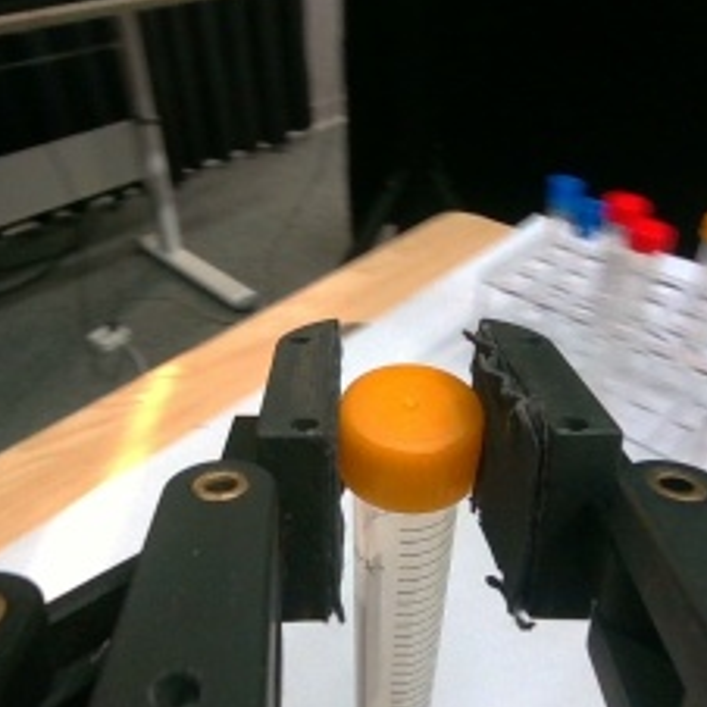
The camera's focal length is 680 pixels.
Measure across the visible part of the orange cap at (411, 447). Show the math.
Physical span ≈ 2.2 cm
Edges: (411, 364), (411, 511)
Apparent span = 511 - 364 = 147 px
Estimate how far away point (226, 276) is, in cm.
178.6
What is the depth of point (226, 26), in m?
2.262
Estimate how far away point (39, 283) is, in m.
1.863
